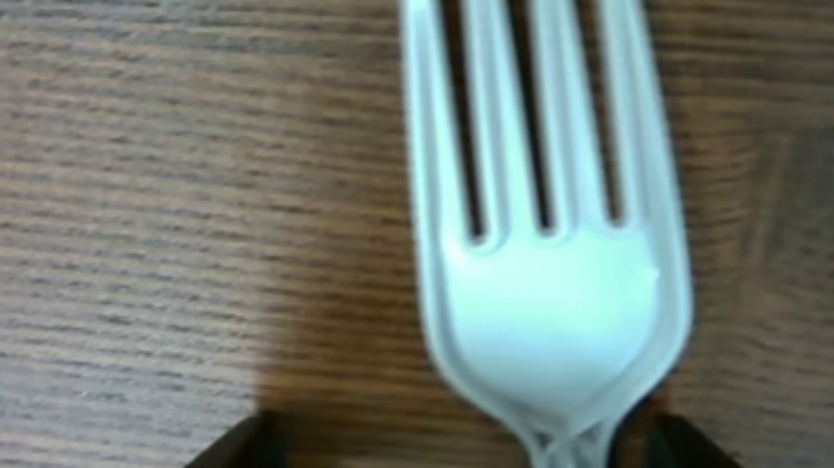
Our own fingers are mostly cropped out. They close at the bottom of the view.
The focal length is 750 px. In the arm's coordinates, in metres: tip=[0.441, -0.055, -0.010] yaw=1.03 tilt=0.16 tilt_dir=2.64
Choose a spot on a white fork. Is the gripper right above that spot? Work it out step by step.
White fork: pixel (554, 300)
Spot straight below the gripper: (463, 439)
Error right in the picture ≈ 0.011 m
Error up in the picture ≈ 0.023 m
Picture right, in the arm's axes = (cos(yaw), sin(yaw)) = (cos(1.03), sin(1.03)) = (0.515, 0.857)
Picture up, in the arm's axes = (-sin(yaw), cos(yaw)) = (-0.857, 0.515)
Move = error right × picture right + error up × picture up = 0.011 × (0.515, 0.857) + 0.023 × (-0.857, 0.515) = (-0.014, 0.021) m
Target = tip + move = (0.441, -0.055) + (-0.014, 0.021) = (0.427, -0.034) m
Distance to move = √((-0.014)² + 0.021²) = 0.025 m
Lined up (within 0.02 m)? 0.025 ≥ 0.02, so no
